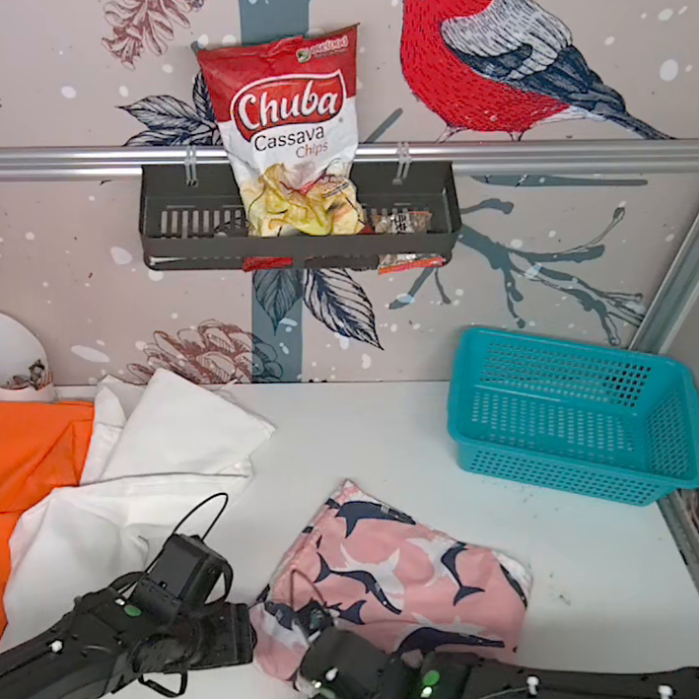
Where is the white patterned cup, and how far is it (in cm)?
(4, 361), 112.3 cm
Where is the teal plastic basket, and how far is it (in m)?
(607, 421), 1.179 m
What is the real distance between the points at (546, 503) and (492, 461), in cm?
11.0
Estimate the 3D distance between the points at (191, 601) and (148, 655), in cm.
8.5
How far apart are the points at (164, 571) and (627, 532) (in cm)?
73.5
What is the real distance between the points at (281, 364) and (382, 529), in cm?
37.1
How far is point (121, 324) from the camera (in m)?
1.192
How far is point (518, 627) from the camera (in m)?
0.932
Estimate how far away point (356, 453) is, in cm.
114.1
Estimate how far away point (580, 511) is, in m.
1.073
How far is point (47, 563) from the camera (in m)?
0.970
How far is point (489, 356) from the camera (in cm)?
119.2
